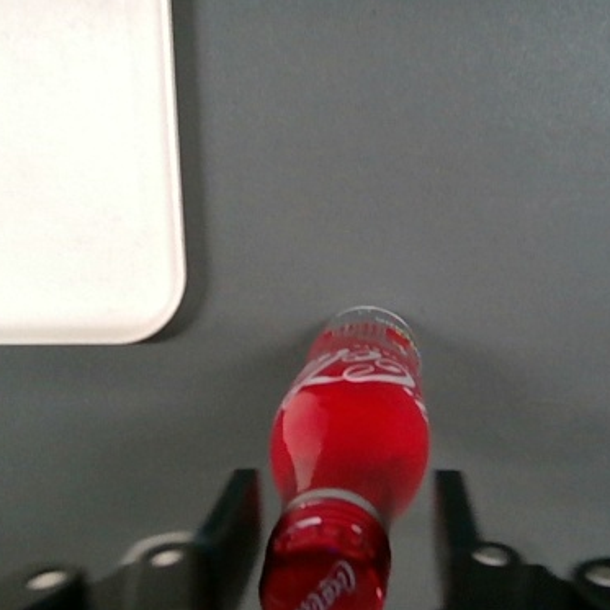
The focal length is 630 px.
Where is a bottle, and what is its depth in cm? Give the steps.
Pixel: (349, 432)
Edge pixels: (274, 474), (419, 485)
Size in pixels = √((419 - 274)² + (485 - 474)²) = 145 px
True size ≈ 4.2 cm
Depth = focal length × true size / size in pixels = 630 × 4.2 / 145 = 18.2 cm
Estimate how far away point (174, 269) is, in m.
0.30
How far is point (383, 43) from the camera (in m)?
0.28
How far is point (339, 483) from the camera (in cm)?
15.7
